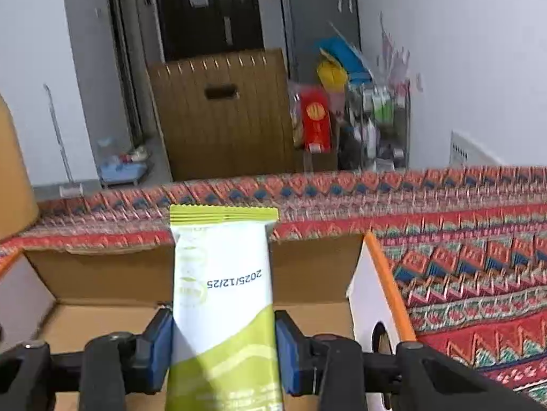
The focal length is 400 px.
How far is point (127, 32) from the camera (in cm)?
347.0
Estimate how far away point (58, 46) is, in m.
2.40
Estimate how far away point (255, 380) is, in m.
0.12
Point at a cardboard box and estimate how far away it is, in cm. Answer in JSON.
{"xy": [110, 291], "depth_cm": 36.9}
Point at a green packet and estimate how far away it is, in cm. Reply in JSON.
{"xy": [223, 378], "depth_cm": 11.6}
